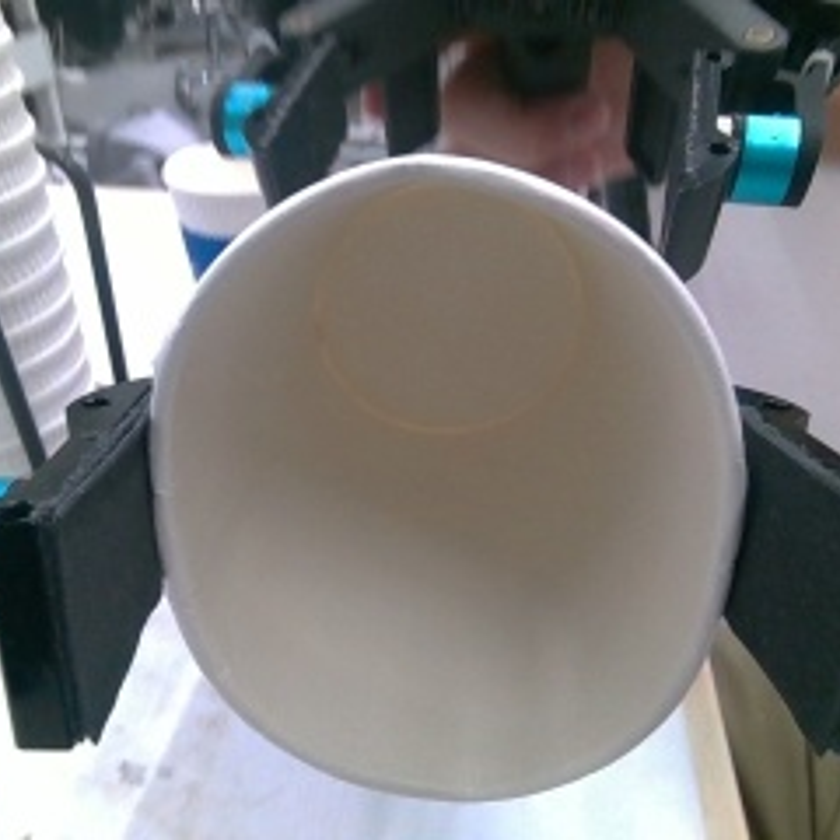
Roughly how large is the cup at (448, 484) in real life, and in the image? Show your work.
Physical size ≈ 7.4 cm
Edges: (448, 159), (448, 796)
Apparent size = 796 - 159 = 637 px
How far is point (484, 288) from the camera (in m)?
0.14
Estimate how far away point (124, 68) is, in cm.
319.9
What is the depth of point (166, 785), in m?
0.22
